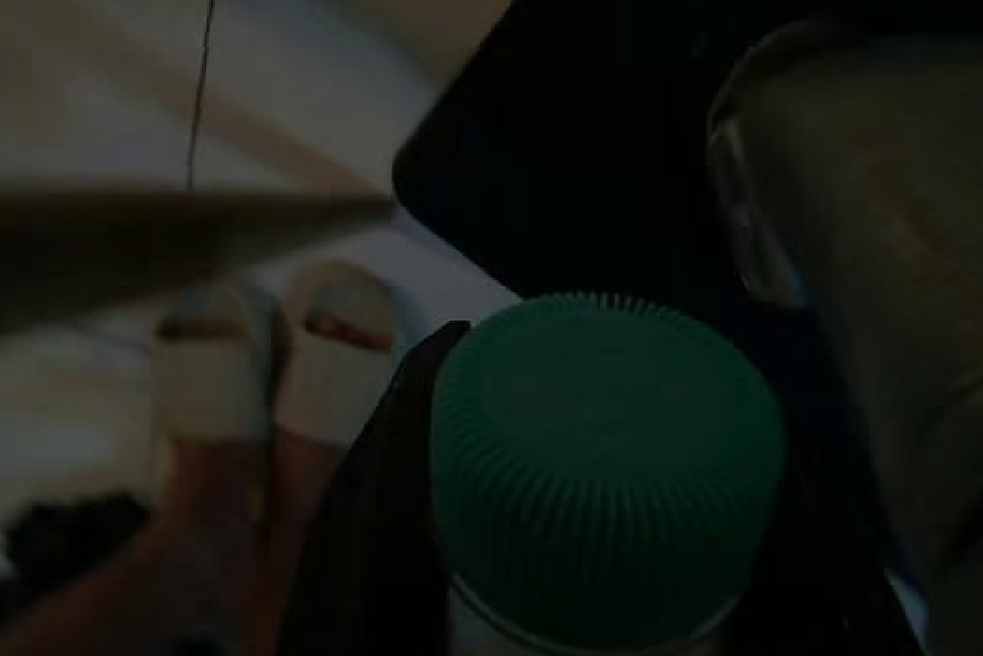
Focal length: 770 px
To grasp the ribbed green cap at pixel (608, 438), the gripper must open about 3.0 cm.
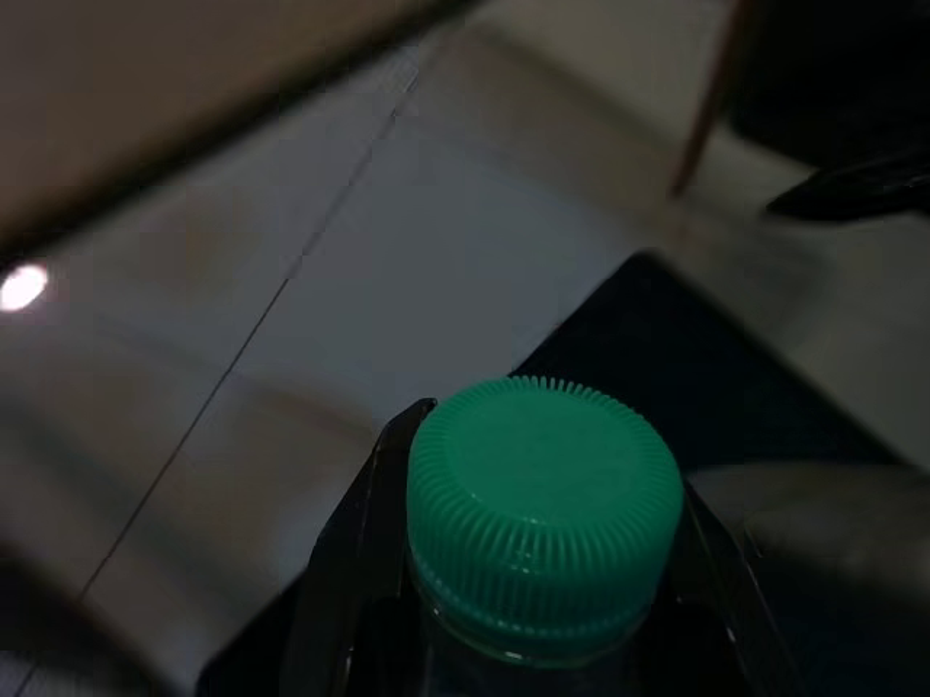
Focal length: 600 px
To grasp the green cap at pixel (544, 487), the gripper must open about 3.0 cm.
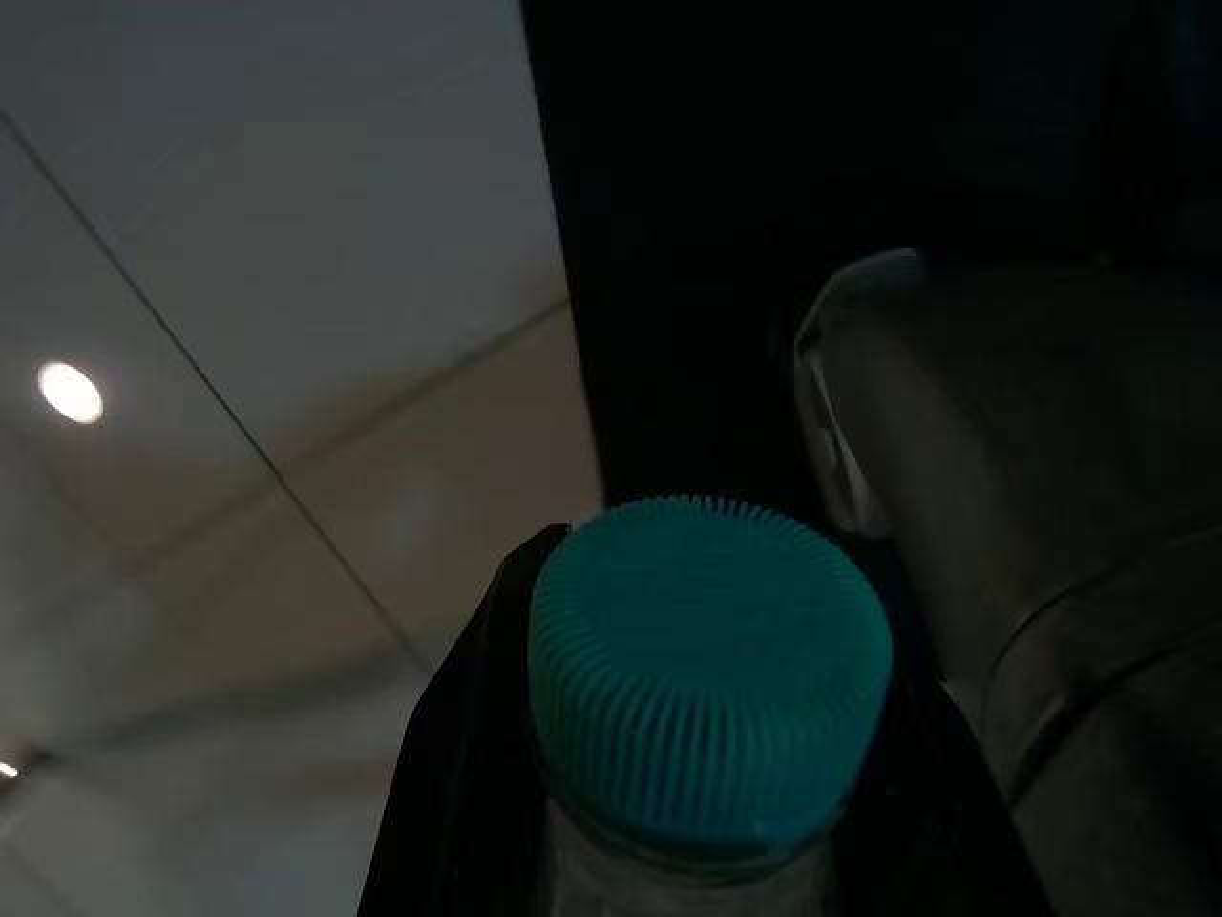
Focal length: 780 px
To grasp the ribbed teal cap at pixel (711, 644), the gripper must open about 3.0 cm.
